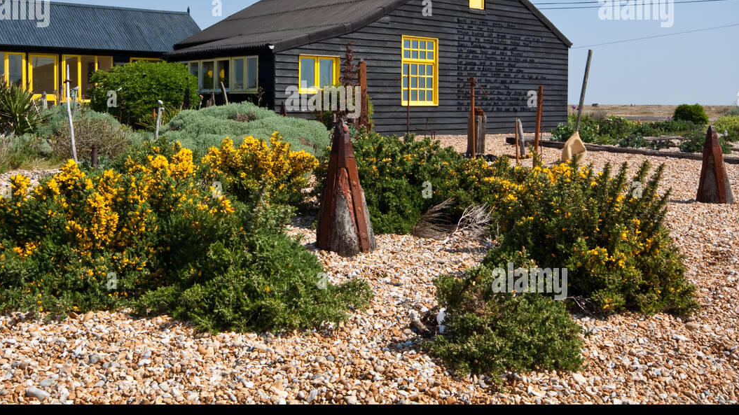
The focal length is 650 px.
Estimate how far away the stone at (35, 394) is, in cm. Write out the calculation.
Edge pixels: (24, 389), (48, 398)
Actual size ~ 13.3 cm
Size in pixels = sqrt((48 - 24)**2 + (398 - 389)**2) = 26 px
Depth = focal length * actual size / size in pixels = 650 * 13.3 / 26 = 332.5 cm
